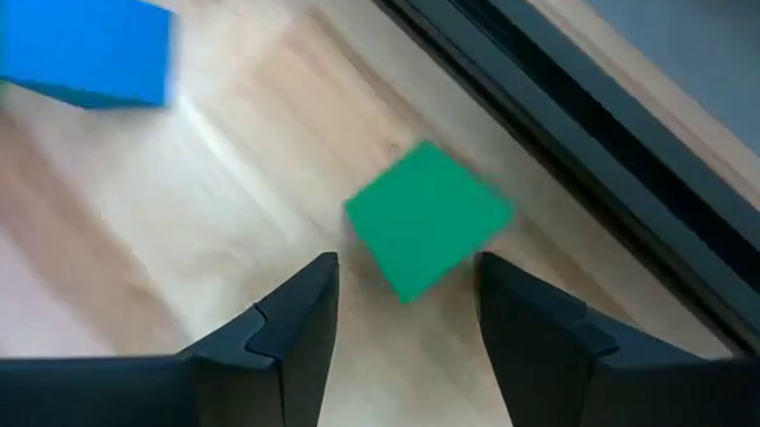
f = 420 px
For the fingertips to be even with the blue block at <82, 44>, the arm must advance 2.4 centimeters.
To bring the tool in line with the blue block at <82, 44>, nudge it left.
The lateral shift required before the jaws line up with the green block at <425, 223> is 0.1 centimeters right.
